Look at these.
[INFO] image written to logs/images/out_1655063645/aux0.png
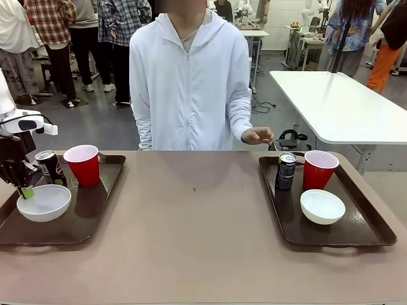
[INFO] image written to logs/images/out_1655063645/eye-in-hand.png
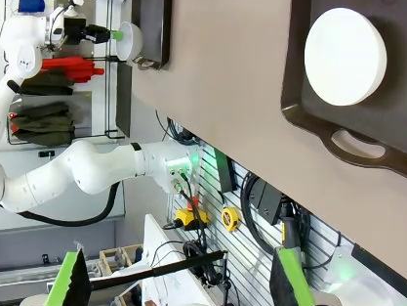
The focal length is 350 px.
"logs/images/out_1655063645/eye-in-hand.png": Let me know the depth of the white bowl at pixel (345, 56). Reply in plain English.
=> From the lens, the white bowl at pixel (345, 56) is about 373 millimetres away.
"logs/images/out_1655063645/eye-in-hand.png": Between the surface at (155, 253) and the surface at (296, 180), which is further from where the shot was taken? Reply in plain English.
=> Of the surface at (296, 180) and the surface at (155, 253), the more remote from the camera is the surface at (155, 253).
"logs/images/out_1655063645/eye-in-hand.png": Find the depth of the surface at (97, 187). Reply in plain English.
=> The distance between the lens and the surface at (97, 187) is 1038 millimetres.
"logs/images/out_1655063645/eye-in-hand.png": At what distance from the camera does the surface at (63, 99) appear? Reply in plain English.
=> The camera is separated from the surface at (63, 99) by 4040 millimetres.
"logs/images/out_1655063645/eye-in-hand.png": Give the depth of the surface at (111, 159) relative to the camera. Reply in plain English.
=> The scene depth at the surface at (111, 159) is 1062 millimetres.
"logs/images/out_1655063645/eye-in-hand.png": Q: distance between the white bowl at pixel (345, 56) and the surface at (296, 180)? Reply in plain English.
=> The distance from the white bowl at pixel (345, 56) to the surface at (296, 180) is 234 millimetres.
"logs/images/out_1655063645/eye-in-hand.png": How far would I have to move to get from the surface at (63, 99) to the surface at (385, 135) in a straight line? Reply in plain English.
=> The straight-line distance between the surface at (63, 99) and the surface at (385, 135) is 4172 millimetres.
